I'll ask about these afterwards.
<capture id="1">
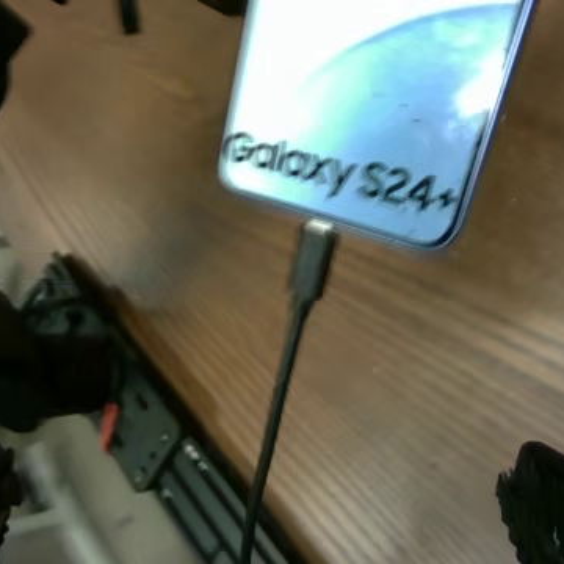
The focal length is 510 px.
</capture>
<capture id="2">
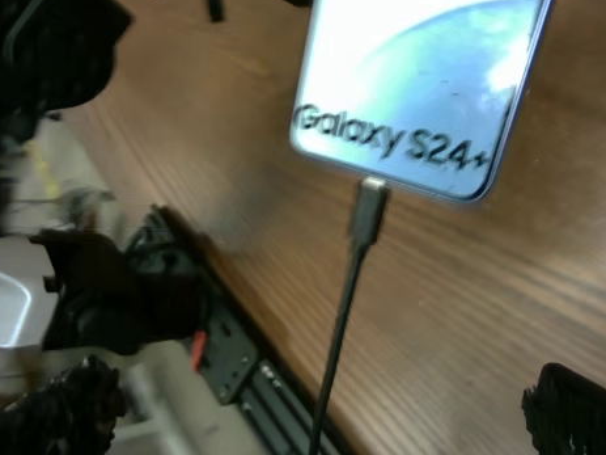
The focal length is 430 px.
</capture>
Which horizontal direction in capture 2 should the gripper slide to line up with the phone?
right
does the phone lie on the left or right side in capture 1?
right
